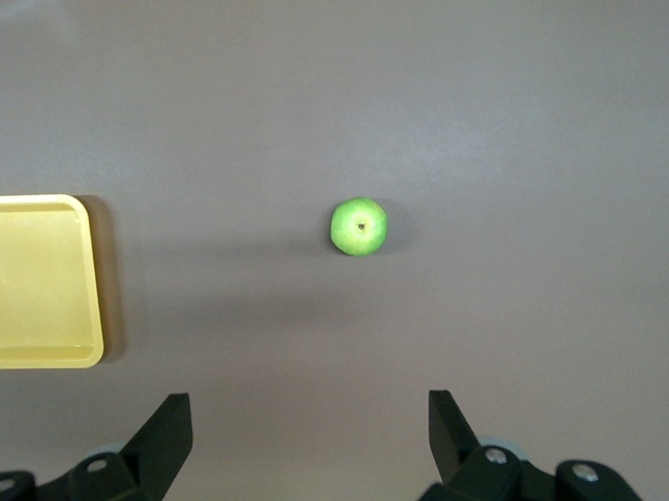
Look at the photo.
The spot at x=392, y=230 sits 583 mm from the camera.
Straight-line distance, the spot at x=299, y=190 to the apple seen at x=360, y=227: 115 mm.
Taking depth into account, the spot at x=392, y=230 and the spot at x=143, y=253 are 374 mm apart.
